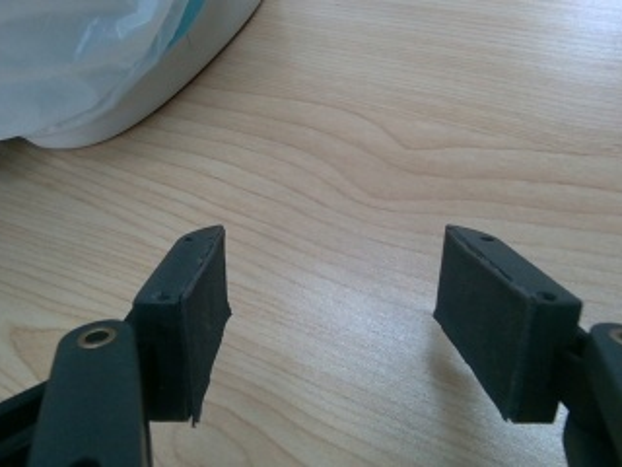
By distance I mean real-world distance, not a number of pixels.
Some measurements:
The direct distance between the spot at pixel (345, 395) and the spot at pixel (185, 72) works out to 15.8 centimeters.
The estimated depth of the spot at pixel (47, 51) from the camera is 12.9 centimeters.
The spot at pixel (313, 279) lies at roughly 14.0 centimeters from the camera.
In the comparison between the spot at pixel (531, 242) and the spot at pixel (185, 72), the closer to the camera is the spot at pixel (531, 242).
